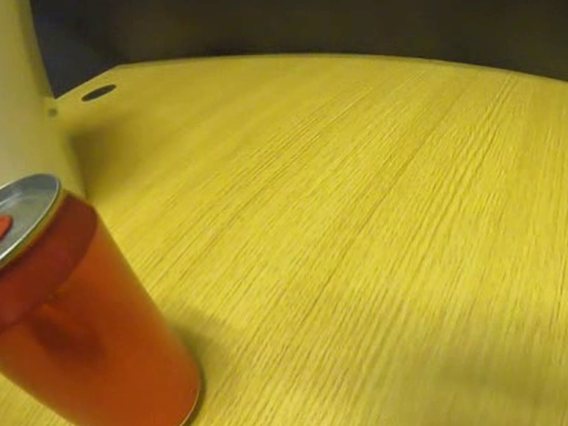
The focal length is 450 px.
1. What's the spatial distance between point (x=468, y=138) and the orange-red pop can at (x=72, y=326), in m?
0.302 m.
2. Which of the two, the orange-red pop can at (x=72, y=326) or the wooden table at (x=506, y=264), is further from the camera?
The wooden table.
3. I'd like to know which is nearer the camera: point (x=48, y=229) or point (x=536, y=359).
Point (x=48, y=229).
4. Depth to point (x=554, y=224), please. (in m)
0.223 m.
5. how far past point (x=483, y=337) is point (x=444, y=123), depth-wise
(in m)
0.168 m.
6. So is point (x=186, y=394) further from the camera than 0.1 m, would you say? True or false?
True.
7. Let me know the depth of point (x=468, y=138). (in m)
0.317 m.
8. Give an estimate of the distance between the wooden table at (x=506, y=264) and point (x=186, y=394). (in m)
0.172 m.
